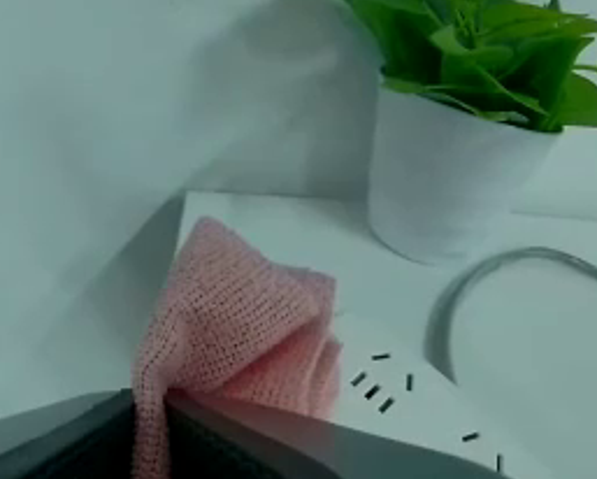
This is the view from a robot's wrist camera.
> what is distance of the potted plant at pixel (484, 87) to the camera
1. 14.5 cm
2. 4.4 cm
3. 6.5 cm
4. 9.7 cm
1
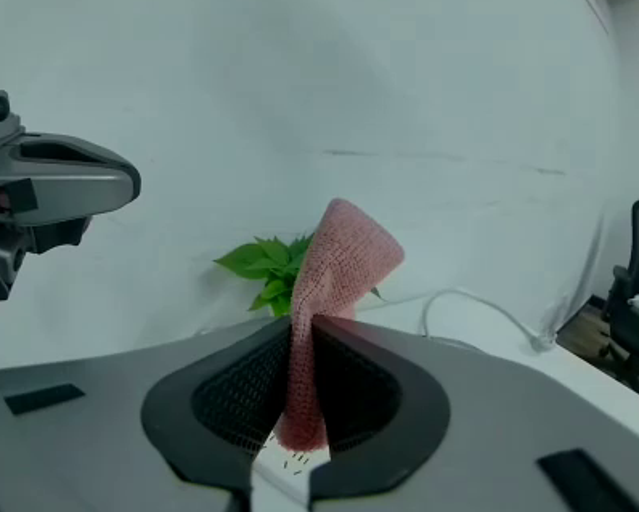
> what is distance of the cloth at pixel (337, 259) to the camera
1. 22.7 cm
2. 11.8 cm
2
